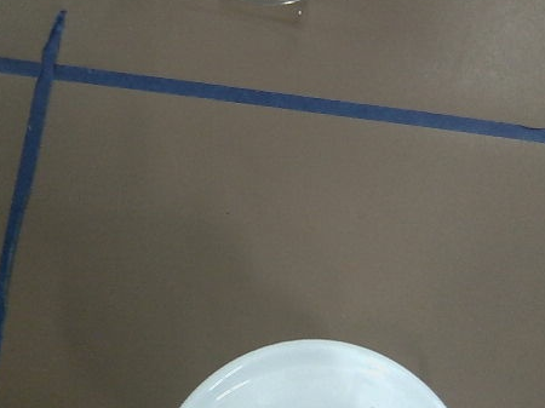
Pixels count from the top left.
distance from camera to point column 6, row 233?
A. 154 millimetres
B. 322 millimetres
B
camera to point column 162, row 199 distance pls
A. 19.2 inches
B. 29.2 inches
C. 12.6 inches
C
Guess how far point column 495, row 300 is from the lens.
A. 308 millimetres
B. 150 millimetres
A
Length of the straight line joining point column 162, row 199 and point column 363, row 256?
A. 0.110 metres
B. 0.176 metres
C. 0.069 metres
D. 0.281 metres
A
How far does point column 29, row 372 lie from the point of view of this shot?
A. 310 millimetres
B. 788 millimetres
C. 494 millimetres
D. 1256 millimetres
A
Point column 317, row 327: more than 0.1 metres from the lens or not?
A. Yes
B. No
A
